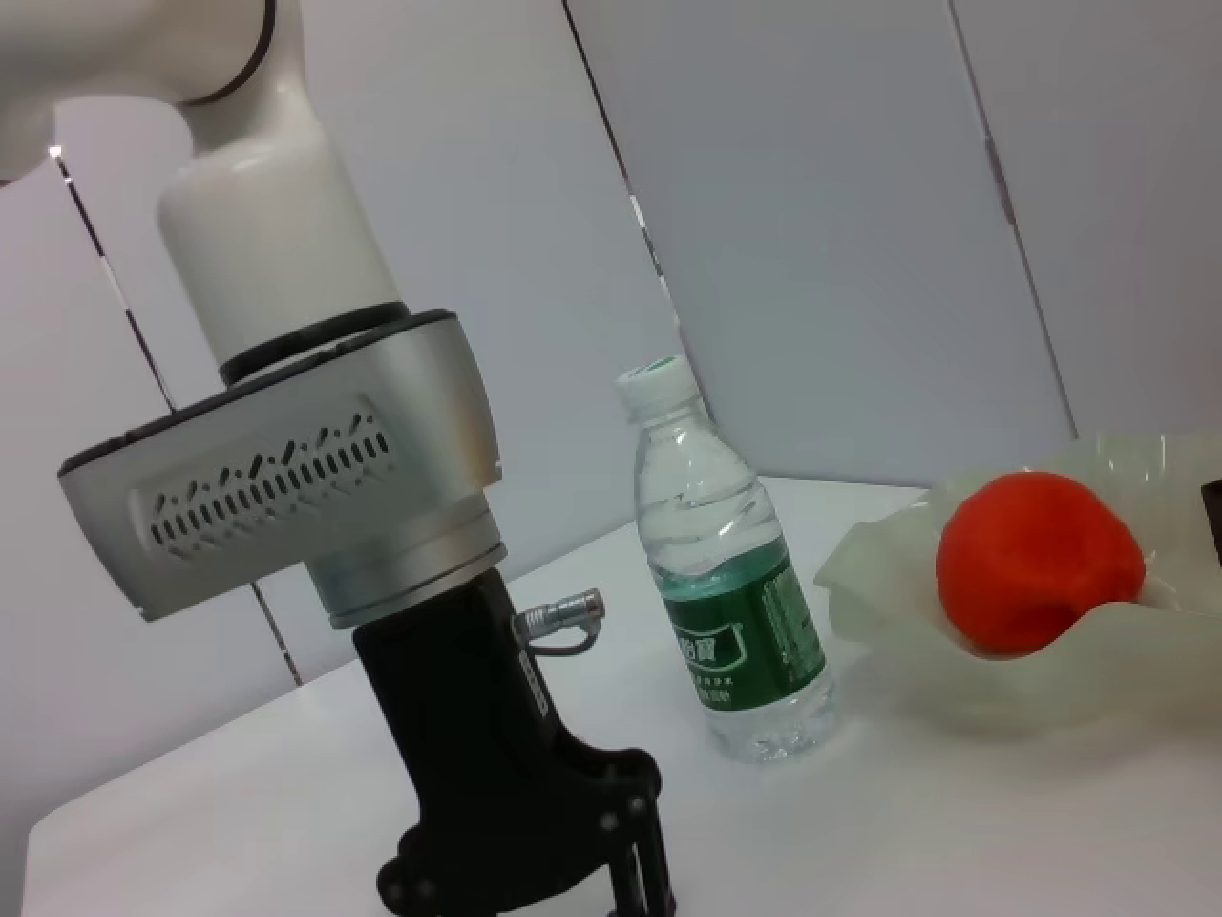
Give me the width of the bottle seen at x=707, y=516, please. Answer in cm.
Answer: About 5.8 cm.
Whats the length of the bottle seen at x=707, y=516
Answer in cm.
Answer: About 17.6 cm.
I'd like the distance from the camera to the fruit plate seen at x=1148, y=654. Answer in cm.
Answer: About 41.3 cm.
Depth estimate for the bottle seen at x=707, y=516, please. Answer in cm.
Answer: About 47.9 cm.
